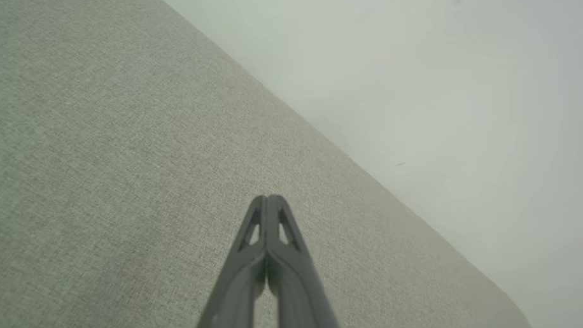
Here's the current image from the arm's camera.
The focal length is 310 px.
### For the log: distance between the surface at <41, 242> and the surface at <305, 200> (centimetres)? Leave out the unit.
19.5

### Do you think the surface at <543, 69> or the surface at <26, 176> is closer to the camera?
surface at <26, 176>

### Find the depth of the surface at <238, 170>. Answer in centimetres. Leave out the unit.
24.4

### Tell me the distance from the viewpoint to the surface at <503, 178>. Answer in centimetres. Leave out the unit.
64.3

